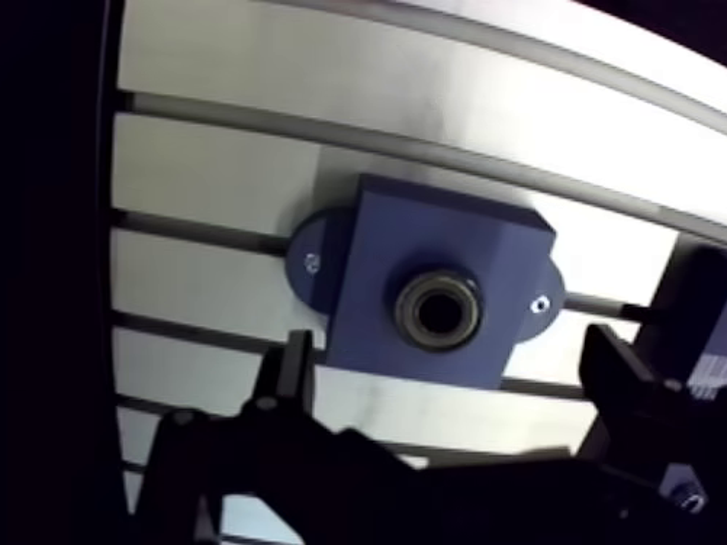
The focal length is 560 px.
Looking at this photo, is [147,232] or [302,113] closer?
[302,113]

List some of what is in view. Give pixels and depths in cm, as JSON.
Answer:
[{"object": "slotted table", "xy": [205, 176], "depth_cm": 21.2}, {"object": "metallic bearing", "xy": [437, 308], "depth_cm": 20.7}, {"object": "dark blue housing", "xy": [372, 267], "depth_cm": 20.3}]

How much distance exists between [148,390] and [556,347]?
19.9cm

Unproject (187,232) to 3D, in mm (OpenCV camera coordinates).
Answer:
(-74, -17, 228)

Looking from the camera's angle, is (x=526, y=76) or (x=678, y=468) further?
(x=678, y=468)

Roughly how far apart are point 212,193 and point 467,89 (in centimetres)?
10.7

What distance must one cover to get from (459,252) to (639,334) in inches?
4.74

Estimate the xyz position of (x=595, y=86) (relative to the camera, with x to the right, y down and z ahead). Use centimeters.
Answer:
(9.2, -7.4, 19.9)

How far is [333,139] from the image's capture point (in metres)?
0.213

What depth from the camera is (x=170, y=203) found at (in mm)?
216

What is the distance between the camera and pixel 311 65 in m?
0.195

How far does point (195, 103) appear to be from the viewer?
20.6cm

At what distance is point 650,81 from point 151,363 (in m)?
0.258

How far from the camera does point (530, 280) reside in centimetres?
20.7

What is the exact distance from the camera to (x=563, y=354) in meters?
0.255

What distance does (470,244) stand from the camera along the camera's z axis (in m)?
0.201

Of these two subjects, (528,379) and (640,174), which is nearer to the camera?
(640,174)

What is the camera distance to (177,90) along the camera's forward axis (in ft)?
0.643
